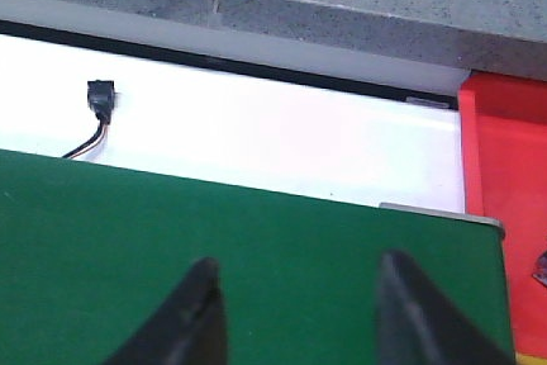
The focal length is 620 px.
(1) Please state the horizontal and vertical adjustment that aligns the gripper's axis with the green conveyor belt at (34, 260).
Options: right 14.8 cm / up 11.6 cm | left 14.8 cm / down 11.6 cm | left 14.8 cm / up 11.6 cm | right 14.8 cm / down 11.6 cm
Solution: left 14.8 cm / down 11.6 cm
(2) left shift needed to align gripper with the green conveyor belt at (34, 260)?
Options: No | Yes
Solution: Yes
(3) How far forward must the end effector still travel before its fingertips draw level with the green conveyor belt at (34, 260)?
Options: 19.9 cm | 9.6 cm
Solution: 19.9 cm
